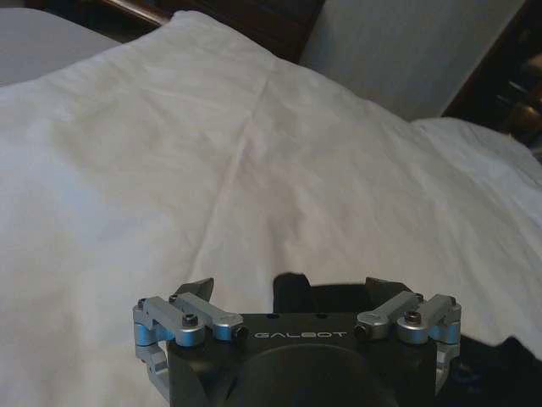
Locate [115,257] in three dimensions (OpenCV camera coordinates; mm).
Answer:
(-117, 37, 249)

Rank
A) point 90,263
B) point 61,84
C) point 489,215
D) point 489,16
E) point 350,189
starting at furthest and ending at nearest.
point 489,16 > point 489,215 > point 350,189 > point 61,84 > point 90,263

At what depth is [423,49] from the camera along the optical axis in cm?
296.4

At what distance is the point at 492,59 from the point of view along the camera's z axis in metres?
2.892

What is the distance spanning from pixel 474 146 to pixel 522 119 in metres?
1.204

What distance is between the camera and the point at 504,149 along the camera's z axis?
121.2cm

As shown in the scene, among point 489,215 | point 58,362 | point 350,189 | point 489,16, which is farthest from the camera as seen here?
point 489,16

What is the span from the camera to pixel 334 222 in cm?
42.7

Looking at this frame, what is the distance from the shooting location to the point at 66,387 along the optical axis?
170mm

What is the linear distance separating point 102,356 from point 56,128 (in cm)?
25.9

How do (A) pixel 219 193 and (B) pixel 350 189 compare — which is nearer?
(A) pixel 219 193

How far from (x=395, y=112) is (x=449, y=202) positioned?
9.482ft

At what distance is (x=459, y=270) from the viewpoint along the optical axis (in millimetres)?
472

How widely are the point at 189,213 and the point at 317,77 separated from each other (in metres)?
0.975

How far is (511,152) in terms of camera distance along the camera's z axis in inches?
48.02

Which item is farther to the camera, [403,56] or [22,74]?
[403,56]

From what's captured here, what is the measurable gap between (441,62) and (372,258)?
3.282 metres

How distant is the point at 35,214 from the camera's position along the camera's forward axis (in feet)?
0.837

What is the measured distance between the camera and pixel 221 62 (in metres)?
0.790

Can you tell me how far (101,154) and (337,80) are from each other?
310.1cm

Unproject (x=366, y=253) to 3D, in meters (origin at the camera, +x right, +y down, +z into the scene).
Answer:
(0.113, 0.055, 0.404)

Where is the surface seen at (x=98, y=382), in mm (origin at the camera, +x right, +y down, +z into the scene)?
(-94, 95, 179)

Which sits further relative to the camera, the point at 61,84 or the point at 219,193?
the point at 61,84
